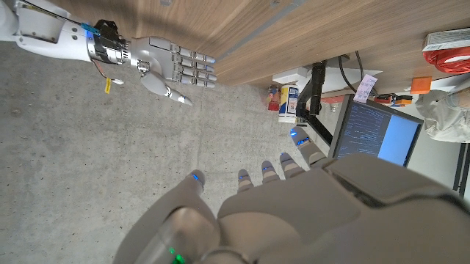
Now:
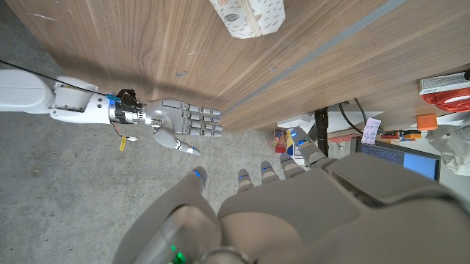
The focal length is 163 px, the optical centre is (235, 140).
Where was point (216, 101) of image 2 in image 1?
[208, 43]
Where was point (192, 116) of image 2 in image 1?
[183, 62]
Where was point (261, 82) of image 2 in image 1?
[258, 21]
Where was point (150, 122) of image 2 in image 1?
[136, 63]
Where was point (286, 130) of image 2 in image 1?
[281, 86]
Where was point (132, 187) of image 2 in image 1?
[122, 134]
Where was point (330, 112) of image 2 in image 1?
[328, 68]
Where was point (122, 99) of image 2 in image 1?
[101, 31]
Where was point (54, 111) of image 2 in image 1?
[21, 38]
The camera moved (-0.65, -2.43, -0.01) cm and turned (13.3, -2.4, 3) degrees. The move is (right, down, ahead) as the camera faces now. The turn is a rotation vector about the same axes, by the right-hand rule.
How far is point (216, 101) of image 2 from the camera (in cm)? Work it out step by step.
Match in image 1: (208, 43)
Lens distortion: small, but non-square pixels can throw off triangulation
Estimated depth ≈ 56.3 cm
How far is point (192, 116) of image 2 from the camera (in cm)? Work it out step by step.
Match in image 1: (183, 62)
Lens distortion: small, but non-square pixels can throw off triangulation
Estimated depth ≈ 48.7 cm
